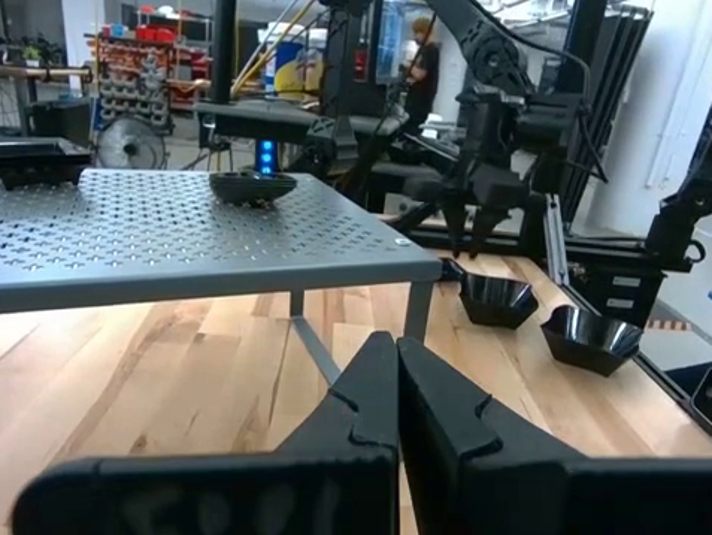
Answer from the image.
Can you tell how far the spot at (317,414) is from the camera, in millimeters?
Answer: Its depth is about 69 millimeters.
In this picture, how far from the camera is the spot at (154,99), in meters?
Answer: Roughly 2.973 meters.
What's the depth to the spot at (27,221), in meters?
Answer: Maybe 0.258 meters.
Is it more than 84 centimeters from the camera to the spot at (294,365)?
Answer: no
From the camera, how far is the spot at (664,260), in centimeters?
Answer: It's about 74.6 centimeters away.
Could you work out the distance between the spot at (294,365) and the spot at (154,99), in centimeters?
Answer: 302.3 centimeters
